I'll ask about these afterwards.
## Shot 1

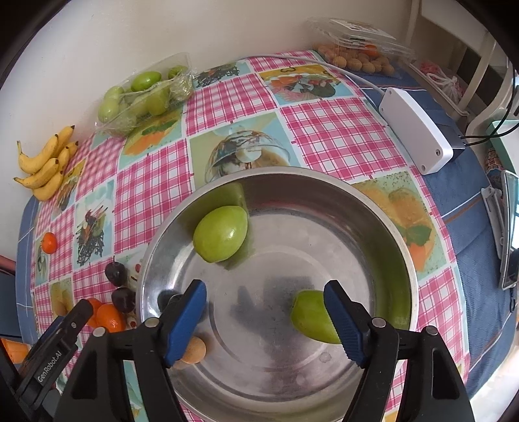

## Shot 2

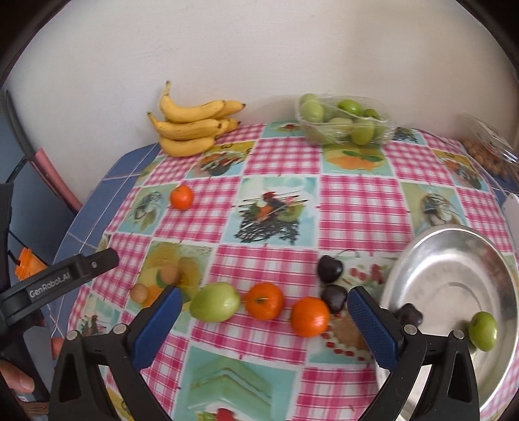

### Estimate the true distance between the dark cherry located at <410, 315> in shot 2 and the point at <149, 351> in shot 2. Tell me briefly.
Around 19.5 centimeters, point to point.

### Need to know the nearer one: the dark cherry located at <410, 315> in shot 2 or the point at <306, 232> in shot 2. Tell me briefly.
The dark cherry located at <410, 315> in shot 2 is closer to the camera.

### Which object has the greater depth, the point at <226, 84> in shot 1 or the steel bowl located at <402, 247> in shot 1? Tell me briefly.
Farther: the point at <226, 84> in shot 1

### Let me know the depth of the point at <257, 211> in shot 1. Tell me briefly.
Estimated at 18.0 centimeters.

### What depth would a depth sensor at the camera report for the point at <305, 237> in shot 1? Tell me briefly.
Approximately 17.2 centimeters.

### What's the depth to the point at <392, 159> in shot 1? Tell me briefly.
I'd say 18.5 centimeters.

